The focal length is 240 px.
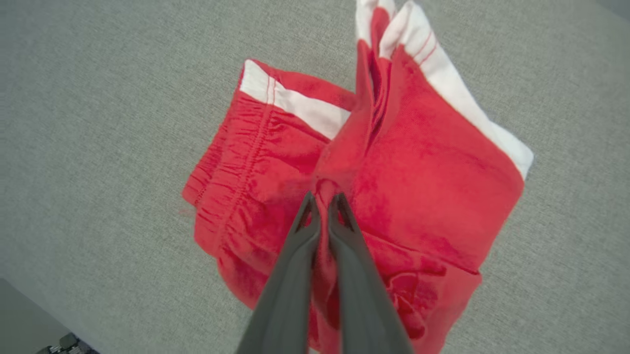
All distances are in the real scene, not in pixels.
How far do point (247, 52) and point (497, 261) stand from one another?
234 mm

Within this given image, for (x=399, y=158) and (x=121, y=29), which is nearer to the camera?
(x=399, y=158)

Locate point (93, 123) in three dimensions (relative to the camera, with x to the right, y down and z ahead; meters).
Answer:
(-0.173, -0.041, 0.185)

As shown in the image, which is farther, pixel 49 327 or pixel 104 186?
pixel 49 327

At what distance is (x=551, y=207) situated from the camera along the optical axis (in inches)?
6.52

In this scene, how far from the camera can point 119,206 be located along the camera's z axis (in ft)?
0.595

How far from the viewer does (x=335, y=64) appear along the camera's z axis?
0.179 m

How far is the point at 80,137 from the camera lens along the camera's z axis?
186 millimetres

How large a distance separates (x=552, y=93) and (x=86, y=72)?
1.202 feet

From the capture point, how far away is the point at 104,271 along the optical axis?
0.184 m

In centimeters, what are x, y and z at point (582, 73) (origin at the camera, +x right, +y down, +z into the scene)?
(21.3, -8.1, 18.0)

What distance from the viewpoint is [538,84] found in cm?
17.7

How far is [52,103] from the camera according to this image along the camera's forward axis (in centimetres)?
18.9

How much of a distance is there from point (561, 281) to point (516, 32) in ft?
0.621

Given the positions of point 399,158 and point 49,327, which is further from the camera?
point 49,327

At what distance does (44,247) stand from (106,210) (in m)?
0.073

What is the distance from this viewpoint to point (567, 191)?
0.167m
